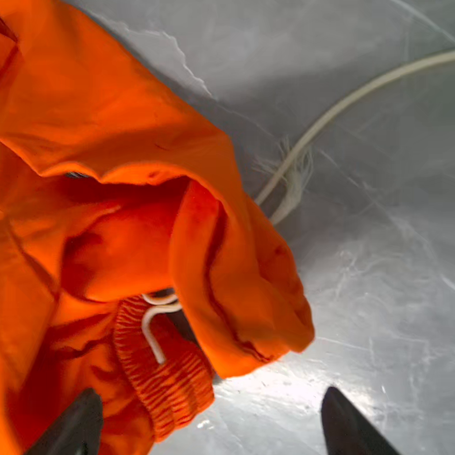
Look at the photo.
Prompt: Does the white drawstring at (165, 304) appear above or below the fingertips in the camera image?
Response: Above.

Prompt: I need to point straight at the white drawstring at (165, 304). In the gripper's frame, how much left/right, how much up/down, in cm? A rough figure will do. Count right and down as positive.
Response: [-2, 4]

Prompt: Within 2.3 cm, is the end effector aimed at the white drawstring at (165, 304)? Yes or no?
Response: No.

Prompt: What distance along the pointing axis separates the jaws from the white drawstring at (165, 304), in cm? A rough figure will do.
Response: 9

